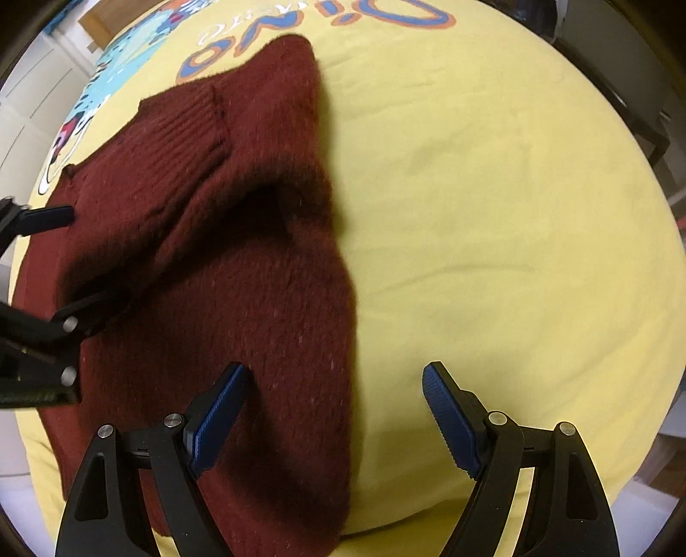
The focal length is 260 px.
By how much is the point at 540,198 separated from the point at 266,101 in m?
0.18

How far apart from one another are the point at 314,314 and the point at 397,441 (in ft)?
0.25

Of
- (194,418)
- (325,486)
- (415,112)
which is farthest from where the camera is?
(415,112)

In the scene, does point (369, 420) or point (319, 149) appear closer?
point (369, 420)

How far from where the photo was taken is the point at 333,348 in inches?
4.81

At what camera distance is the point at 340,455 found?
116 millimetres

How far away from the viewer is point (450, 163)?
0.436 feet

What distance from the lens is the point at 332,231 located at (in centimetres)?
13.3

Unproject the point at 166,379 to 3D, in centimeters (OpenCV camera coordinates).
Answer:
(-10.0, 5.1, 12.3)

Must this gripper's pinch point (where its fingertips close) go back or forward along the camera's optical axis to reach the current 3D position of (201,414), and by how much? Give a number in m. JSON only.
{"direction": "back", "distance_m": 0.054}

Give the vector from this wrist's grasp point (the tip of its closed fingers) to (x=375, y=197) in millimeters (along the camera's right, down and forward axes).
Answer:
(19, -88, 7)

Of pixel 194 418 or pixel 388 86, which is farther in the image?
pixel 388 86

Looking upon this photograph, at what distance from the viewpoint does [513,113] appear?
132 mm

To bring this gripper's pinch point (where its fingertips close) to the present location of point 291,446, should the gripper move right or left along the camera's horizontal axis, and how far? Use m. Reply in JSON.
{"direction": "left", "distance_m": 0.025}

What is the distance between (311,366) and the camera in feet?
0.39

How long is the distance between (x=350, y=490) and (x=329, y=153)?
193 mm

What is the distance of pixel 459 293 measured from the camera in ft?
0.40

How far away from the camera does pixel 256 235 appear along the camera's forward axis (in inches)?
5.20

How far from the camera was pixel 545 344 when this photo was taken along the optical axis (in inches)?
4.25

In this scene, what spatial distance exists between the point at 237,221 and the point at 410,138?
114 millimetres

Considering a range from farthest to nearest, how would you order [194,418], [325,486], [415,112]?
[415,112] > [325,486] > [194,418]

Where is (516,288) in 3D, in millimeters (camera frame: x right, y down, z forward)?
(93, -1, 116)

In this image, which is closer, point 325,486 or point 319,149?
point 325,486

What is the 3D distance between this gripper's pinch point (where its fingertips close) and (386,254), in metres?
0.06

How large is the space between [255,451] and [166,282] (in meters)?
0.11

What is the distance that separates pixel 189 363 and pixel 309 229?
0.10 metres

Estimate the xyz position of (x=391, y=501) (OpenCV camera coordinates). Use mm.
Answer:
(28, 112, 106)
